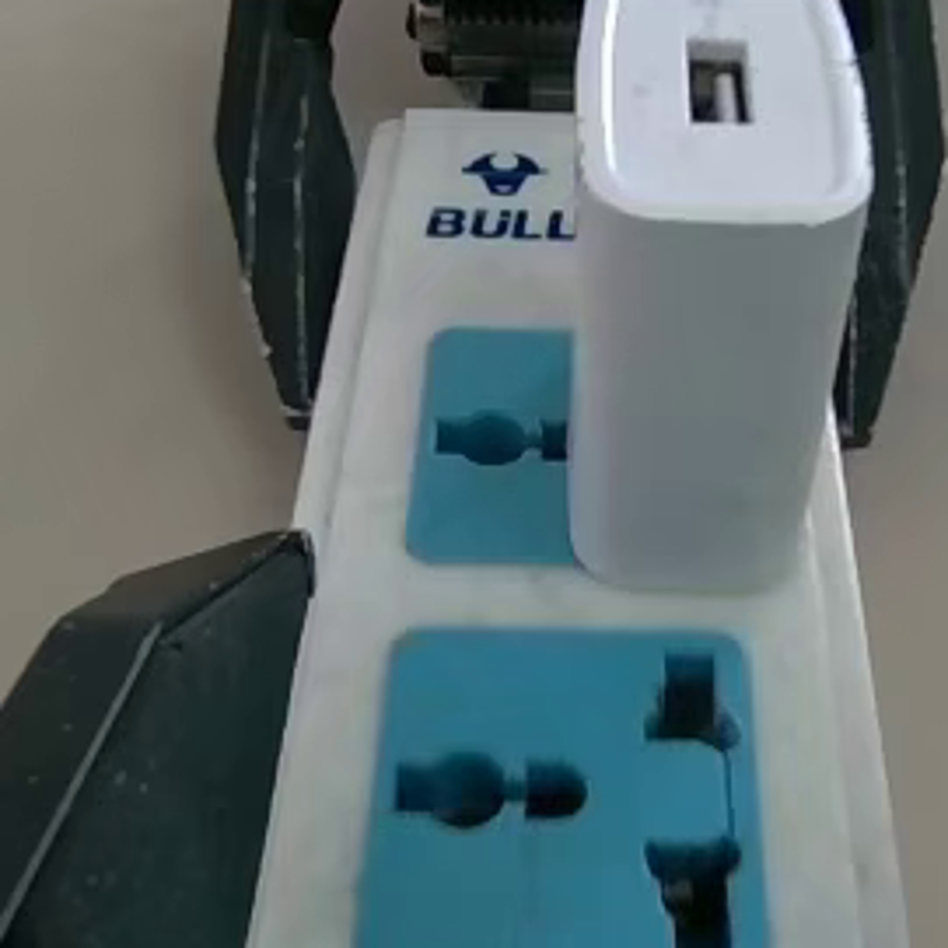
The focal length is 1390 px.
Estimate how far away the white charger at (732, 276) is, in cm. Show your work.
Real size ≈ 2.0 cm
Endpoints: (581, 274), (851, 279)
Apparent size = √((851 - 581)² + (279 - 274)²) = 270 px
Distance = focal length · real size / apparent size = 1390 · 2.0 / 270 = 10.3 cm
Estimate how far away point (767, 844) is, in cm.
11.3
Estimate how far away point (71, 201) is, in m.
0.22
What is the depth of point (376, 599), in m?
0.13
